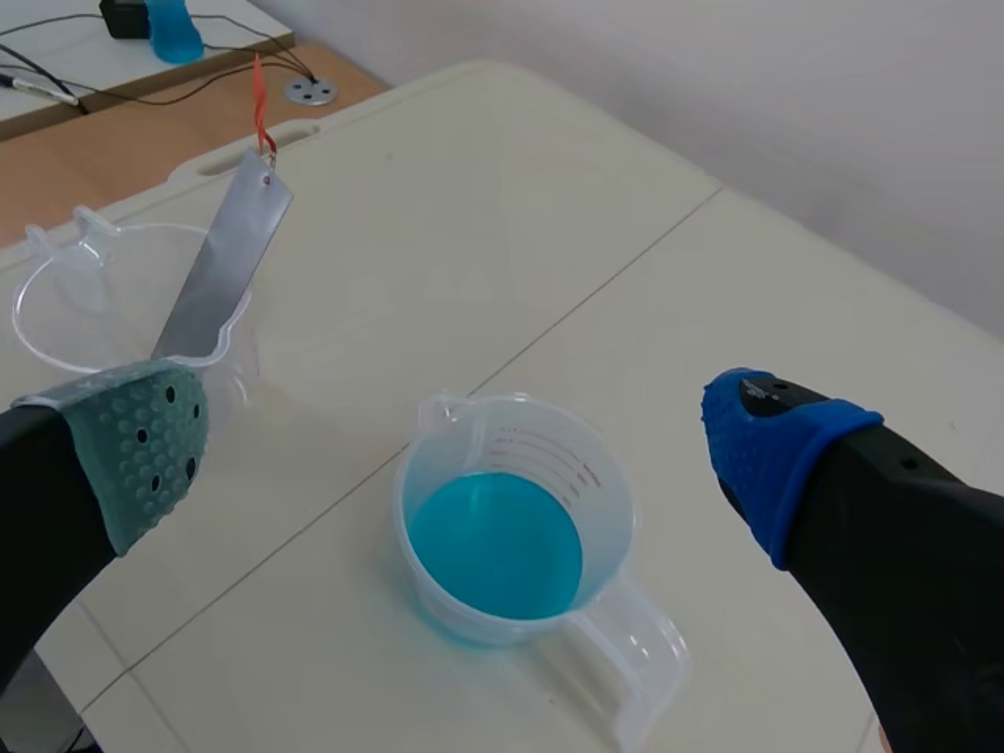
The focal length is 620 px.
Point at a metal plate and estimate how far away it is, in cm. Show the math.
Position in the image: (305, 93)
Endpoints: (284, 90), (336, 93)
Size in pixels = sqrt((336 - 284)**2 + (93 - 90)**2) = 52 px
Real size ~ 7.3 cm
Depth = focal length * real size / size in pixels = 620 * 7.3 / 52 = 87.0 cm
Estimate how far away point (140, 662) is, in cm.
25.0
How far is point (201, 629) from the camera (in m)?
0.260
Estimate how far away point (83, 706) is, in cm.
23.8
